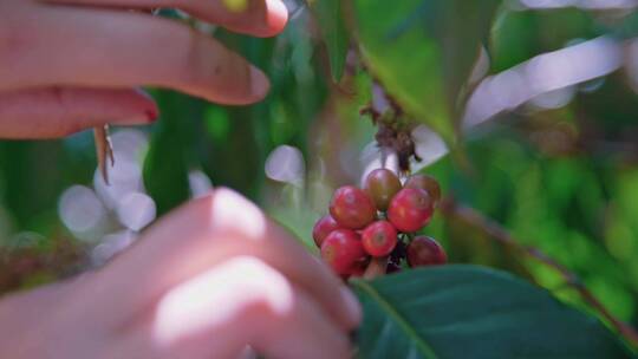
Work out how far the cluster of coffee cherries is from the camera's viewpoint. No need to be exact. Reply in plain English.
Looking through the camera, the cluster of coffee cherries is about 430 mm away.

Work out how far the coffee cherry seen at x=410, y=209 is from the camera's viewpoint. No need to be exact. Reply in plain English.
Looking through the camera, the coffee cherry seen at x=410, y=209 is about 439 mm away.

Work out how far pixel x=428, y=44 is from the camera's viewpoint. No need to be exact. Reply in plain English.
Looking through the camera, pixel x=428, y=44 is about 355 mm away.

Work out how far pixel x=395, y=115 is from the camera's viewpoint. No need to be exact. Reply in plain English.
Looking through the camera, pixel x=395, y=115 is about 463 mm away.

Work out how far pixel x=202, y=259 is from the camera's viewpoint. No need to be exact. Reply in plain English.
Looking through the camera, pixel x=202, y=259 is about 293 mm away.

Work out how far pixel x=168, y=280 is from the camera's viewpoint. No need to be exact. Reply in plain English.
Looking through the camera, pixel x=168, y=280 is about 289 mm away.

